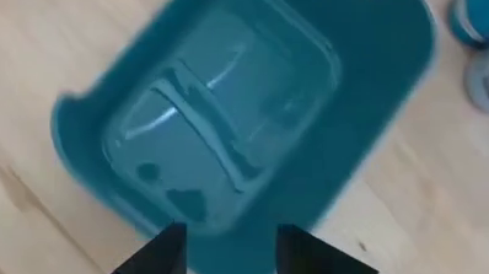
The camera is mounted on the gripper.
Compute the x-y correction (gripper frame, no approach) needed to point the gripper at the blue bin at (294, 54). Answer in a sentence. Go 62 mm right and 31 mm up.
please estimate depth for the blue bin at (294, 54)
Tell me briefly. 296 mm, roughly.
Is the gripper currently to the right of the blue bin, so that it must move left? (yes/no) no
